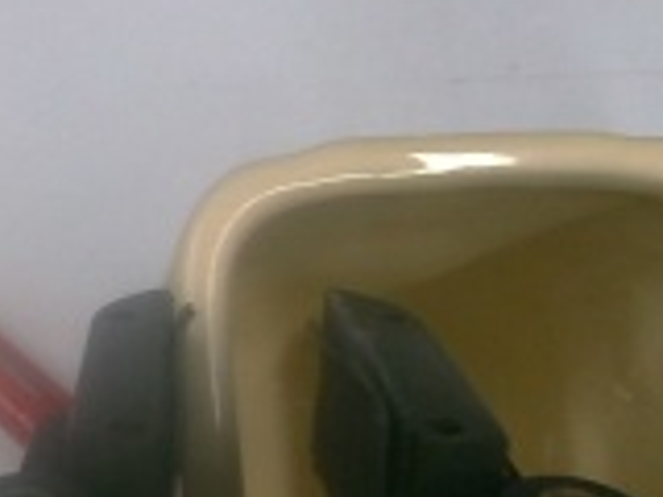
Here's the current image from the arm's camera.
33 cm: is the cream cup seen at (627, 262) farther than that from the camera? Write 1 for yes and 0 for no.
0
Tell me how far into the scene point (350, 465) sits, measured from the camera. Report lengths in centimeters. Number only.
9.1
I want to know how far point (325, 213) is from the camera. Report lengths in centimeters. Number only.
10.0
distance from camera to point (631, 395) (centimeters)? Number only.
13.1
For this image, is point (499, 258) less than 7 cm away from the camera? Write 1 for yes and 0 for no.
0
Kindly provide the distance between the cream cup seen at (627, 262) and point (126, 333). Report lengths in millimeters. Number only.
80
